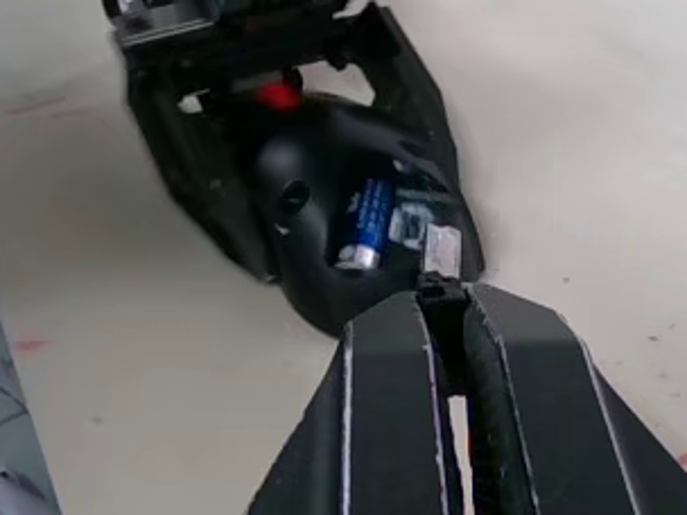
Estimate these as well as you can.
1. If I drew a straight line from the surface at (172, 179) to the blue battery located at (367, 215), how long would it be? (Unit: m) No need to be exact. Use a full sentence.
The blue battery located at (367, 215) lies at a distance from the surface at (172, 179) of about 0.06 m.
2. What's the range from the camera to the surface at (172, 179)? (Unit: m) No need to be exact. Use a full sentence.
Looking through the camera, the surface at (172, 179) is about 0.27 m away.
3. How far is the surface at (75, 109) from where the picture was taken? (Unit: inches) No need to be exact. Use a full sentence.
The estimated depth of the surface at (75, 109) from the camera is 13 in.
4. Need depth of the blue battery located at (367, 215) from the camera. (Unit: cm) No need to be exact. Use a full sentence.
The blue battery located at (367, 215) lies at roughly 25 cm from the camera.
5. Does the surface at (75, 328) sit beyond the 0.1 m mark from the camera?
Yes.
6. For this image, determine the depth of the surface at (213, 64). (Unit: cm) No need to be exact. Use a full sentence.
Relative to the camera, the surface at (213, 64) sits at a depth of 27 cm.
